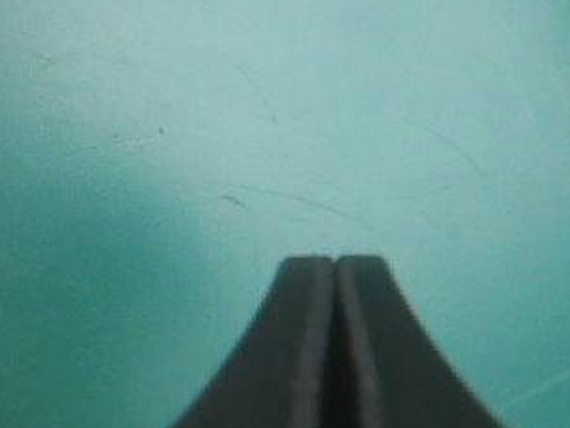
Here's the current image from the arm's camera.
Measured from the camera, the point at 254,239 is thirty centimetres away.
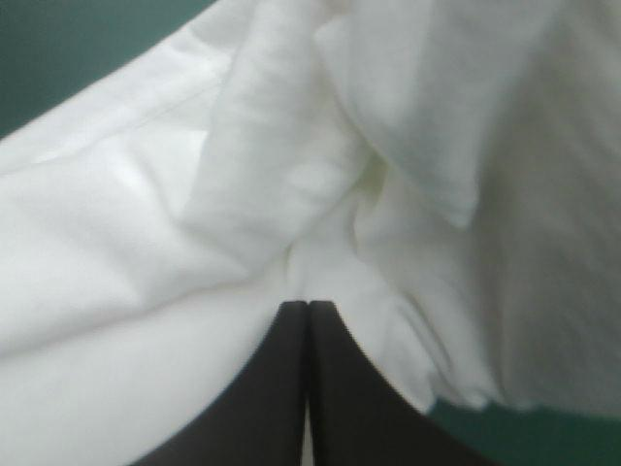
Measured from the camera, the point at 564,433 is sixteen centimetres away.
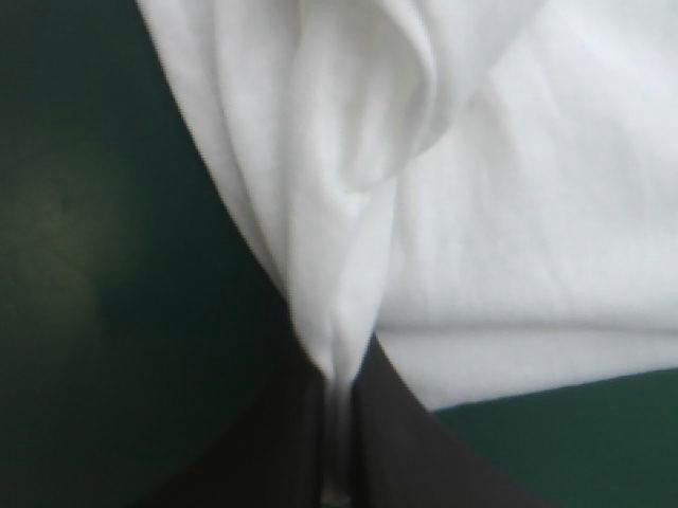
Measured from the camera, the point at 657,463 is thirteen centimetres away.
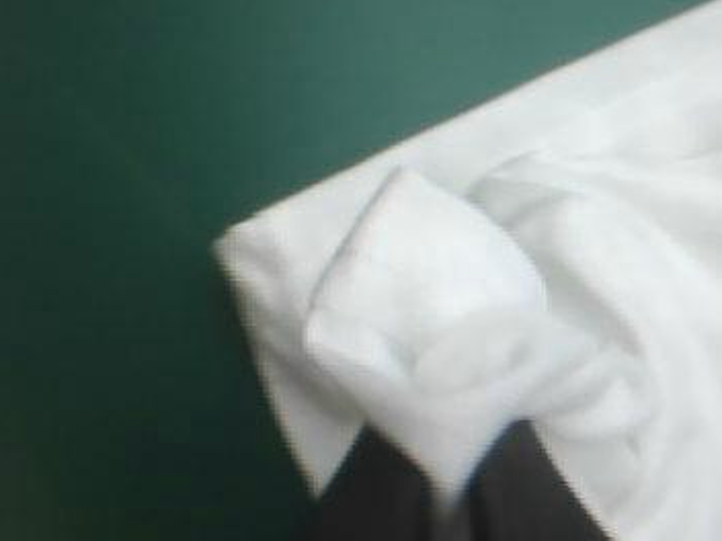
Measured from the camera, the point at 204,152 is twenty centimetres away.
